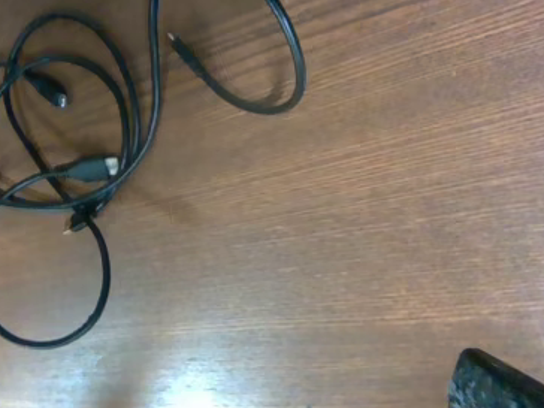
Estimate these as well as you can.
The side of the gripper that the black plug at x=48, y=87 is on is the left.
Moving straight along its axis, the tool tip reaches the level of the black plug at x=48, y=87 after 32.6 centimetres.
